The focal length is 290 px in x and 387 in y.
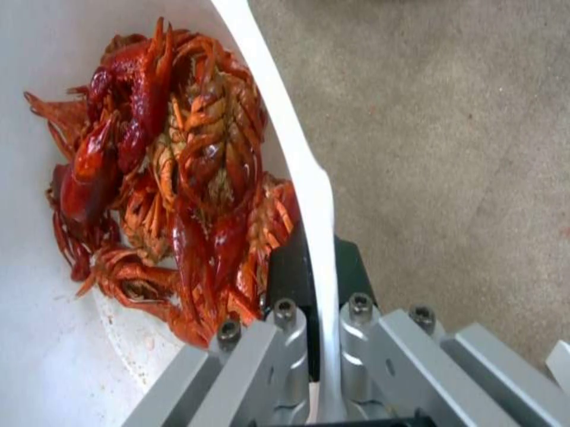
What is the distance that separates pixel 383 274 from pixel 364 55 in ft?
1.280

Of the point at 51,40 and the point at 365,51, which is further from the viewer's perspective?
the point at 365,51

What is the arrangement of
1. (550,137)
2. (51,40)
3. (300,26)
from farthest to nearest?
(300,26), (550,137), (51,40)

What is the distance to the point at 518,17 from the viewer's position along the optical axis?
0.548 m

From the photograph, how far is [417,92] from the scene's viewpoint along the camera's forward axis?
0.628 meters

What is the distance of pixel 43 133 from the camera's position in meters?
0.186

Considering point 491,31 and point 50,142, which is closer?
point 50,142

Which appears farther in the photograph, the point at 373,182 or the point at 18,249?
the point at 373,182

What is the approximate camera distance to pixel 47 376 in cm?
19.0

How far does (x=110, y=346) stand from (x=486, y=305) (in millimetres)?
727

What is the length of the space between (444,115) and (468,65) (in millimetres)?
83

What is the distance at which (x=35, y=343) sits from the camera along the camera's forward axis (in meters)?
0.191

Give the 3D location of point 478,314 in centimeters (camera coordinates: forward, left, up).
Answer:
(64.9, -44.0, -16.9)

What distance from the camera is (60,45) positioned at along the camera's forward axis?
0.550 ft

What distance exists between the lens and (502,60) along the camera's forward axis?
56.4cm

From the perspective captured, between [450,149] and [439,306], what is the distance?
270mm

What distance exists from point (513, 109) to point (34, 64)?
2.385 ft

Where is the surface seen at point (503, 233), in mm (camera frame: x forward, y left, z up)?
(609, -464, -31)

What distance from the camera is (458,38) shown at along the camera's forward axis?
23.09 inches

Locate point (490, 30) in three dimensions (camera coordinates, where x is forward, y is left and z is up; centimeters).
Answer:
(56.6, -40.7, 27.2)

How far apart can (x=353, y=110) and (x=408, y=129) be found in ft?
0.412

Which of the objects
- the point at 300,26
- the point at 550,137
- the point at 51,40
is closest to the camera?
the point at 51,40

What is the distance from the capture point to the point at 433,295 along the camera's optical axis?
67.5 cm
